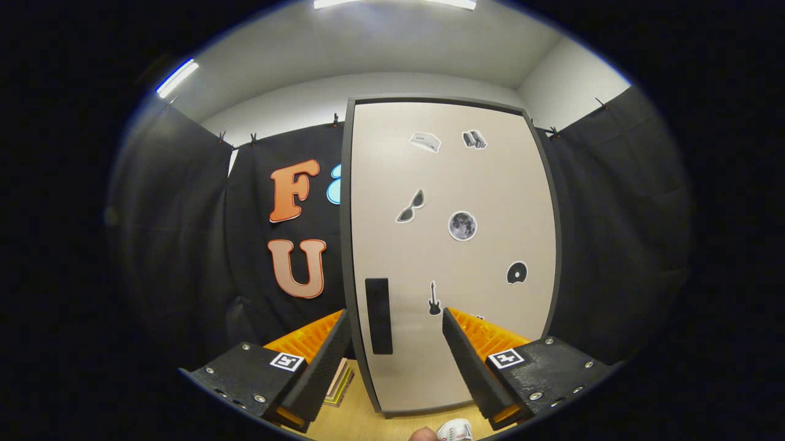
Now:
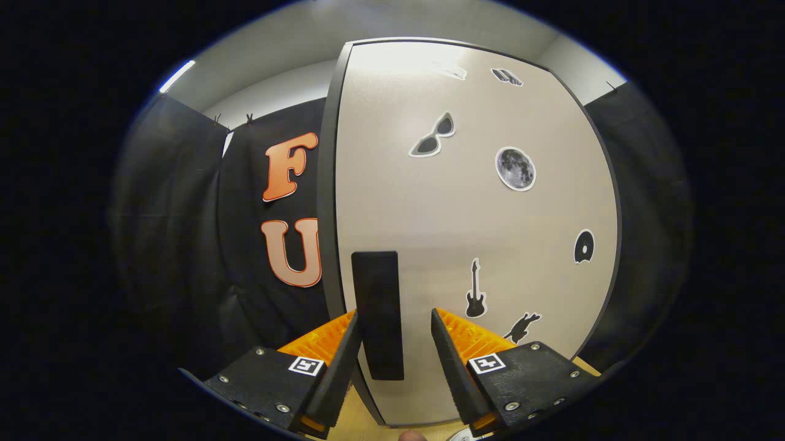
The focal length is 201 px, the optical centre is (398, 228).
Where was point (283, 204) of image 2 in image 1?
[289, 226]
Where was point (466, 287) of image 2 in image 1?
[428, 297]
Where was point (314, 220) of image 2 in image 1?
[318, 242]
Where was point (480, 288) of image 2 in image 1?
[436, 297]
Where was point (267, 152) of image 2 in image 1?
[272, 175]
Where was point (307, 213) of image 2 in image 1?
[311, 235]
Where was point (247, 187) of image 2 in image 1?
[253, 206]
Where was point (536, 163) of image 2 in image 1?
[479, 220]
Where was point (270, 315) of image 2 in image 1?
[274, 323]
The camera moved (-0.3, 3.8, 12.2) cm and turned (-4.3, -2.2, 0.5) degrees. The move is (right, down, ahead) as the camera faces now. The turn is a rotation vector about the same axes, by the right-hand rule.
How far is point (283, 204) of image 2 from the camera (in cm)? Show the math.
In image 1: (289, 226)
Lens distortion: too large to triangulate
Depth ≈ 71.1 cm
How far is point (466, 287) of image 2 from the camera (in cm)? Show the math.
In image 1: (428, 297)
Lens distortion: too large to triangulate
Depth ≈ 14.8 cm
